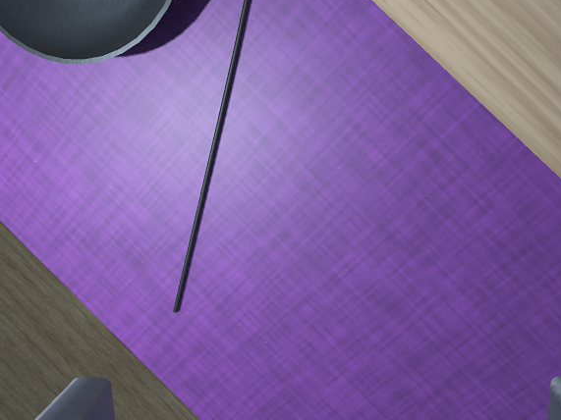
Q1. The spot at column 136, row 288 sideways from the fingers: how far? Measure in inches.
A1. left by 5.7 inches

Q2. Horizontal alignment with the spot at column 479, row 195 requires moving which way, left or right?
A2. right

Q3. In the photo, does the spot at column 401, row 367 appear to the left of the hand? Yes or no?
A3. no

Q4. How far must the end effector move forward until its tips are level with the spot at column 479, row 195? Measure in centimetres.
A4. 21.4 centimetres

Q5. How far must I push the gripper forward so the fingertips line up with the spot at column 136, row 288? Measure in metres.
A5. 0.258 metres

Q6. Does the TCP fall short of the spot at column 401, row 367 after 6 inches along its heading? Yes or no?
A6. yes

